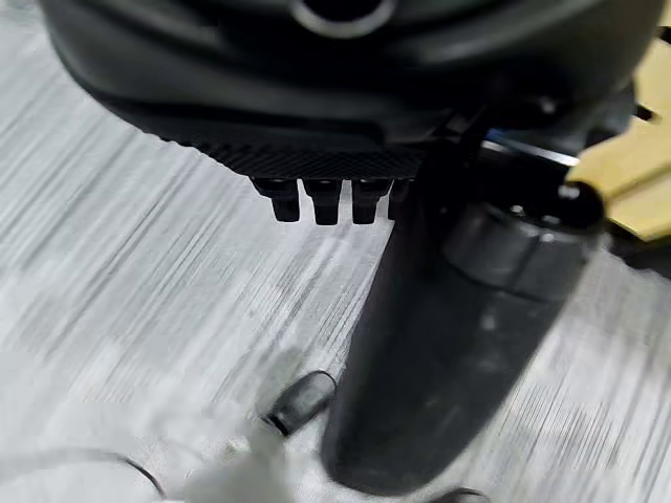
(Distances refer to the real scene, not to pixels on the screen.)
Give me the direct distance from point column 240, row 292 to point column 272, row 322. roughly 81 millimeters
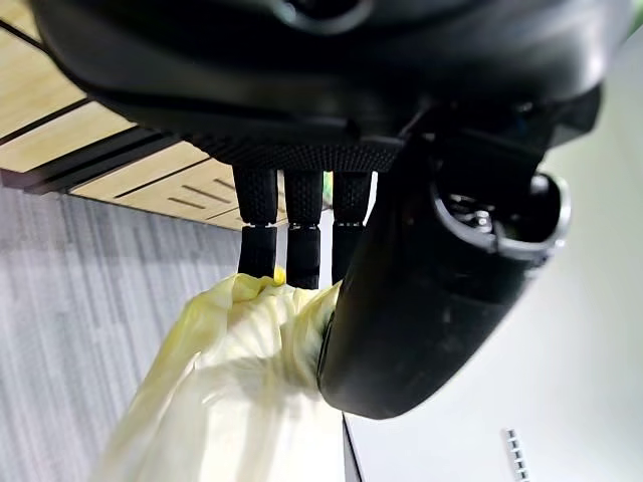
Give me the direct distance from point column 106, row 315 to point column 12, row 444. roughly 371 millimeters
